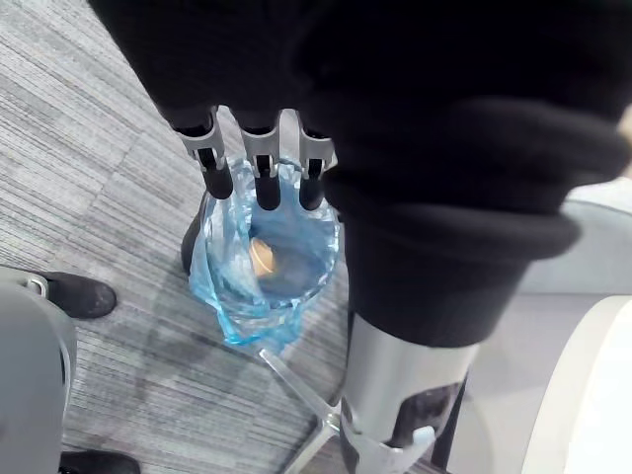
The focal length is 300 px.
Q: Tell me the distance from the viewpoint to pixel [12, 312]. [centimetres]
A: 18.4 cm, roughly.
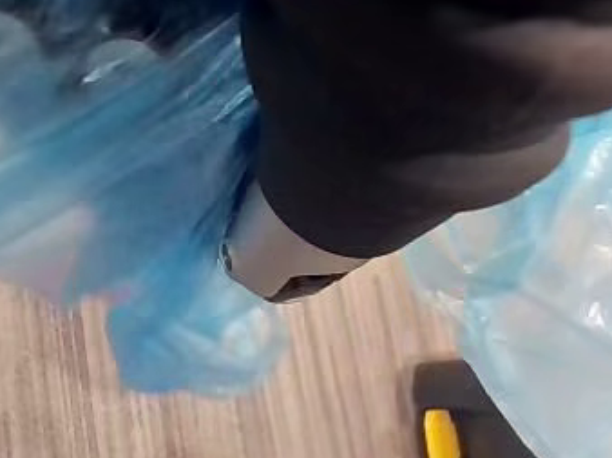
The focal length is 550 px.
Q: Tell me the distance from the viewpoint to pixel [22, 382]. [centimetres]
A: 57.4 cm, roughly.
